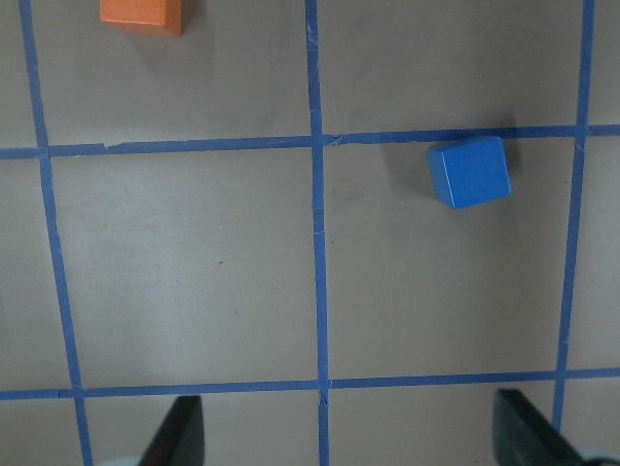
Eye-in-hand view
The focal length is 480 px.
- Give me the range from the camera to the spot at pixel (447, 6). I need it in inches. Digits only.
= 16.0
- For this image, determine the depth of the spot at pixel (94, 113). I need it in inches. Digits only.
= 16.6
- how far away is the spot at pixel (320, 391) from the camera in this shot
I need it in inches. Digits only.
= 18.9
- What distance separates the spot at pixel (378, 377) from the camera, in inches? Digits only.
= 18.8
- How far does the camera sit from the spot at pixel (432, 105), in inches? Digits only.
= 16.6
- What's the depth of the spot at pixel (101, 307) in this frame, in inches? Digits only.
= 18.1
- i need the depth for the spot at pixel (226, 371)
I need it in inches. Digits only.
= 18.7
